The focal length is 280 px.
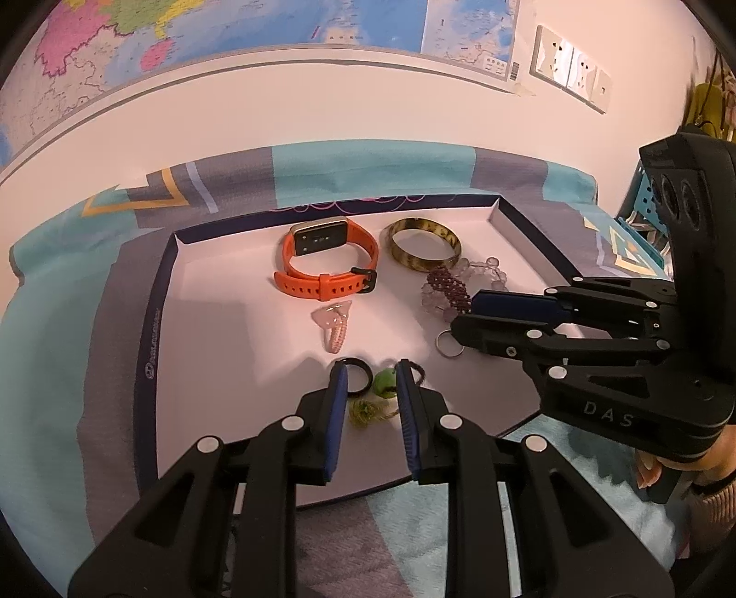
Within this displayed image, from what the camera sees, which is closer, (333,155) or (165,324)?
(165,324)

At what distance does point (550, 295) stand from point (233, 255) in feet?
0.708

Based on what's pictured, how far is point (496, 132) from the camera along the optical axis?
322 millimetres

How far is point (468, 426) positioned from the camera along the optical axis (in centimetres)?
7.5

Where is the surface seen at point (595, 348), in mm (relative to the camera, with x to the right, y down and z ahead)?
(87, 20, 83)

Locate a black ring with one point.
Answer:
(357, 375)

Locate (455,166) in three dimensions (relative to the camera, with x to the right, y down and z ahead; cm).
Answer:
(10.9, -16.7, 32.3)

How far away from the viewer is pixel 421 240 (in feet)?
0.758

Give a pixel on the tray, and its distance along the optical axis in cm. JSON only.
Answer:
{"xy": [166, 295], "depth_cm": 14.5}

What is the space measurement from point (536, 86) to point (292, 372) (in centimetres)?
47.1

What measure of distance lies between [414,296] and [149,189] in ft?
0.933

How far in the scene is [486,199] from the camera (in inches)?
9.94

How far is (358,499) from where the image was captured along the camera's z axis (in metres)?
0.104

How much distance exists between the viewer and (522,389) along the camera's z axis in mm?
147

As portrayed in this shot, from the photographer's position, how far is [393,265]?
20.6 centimetres

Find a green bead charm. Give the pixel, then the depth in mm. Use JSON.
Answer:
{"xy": [383, 382], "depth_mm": 134}

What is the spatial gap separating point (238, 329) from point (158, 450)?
8.7cm

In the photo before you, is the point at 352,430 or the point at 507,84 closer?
the point at 352,430

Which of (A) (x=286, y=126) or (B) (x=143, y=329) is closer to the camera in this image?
(B) (x=143, y=329)

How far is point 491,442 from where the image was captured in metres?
0.072
